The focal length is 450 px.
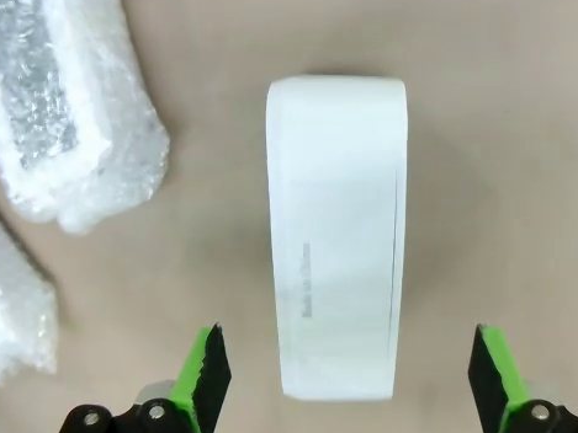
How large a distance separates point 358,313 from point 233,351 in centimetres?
12.5

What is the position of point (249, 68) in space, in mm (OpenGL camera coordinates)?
(-20, 70, -205)

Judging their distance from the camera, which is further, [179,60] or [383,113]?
[179,60]

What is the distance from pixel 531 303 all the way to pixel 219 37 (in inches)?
8.58

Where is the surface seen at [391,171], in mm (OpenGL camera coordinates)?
(33, 15, -143)

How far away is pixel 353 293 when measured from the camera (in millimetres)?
159

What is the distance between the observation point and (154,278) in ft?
0.830

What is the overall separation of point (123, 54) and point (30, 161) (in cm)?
6.6

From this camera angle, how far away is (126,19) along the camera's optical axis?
20.5 centimetres

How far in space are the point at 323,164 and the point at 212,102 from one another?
92 mm

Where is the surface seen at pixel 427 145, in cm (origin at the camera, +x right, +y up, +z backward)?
(6.5, 3.4, -20.4)

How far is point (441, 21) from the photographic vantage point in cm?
18.4

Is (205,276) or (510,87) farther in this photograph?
(205,276)

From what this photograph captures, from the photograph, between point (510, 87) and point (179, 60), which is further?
point (179, 60)

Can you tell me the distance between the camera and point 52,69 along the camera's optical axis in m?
0.170

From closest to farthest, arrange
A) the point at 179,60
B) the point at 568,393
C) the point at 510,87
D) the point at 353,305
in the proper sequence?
the point at 353,305 < the point at 510,87 < the point at 179,60 < the point at 568,393

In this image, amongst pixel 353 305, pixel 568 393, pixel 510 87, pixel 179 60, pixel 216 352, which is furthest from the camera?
pixel 568 393

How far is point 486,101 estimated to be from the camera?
19.3 centimetres

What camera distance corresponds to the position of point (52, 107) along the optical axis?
17.5 centimetres

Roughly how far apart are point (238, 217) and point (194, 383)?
5.13 inches

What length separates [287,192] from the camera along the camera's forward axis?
0.151 meters

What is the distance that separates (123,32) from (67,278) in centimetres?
15.9

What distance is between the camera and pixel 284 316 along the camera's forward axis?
0.551 feet
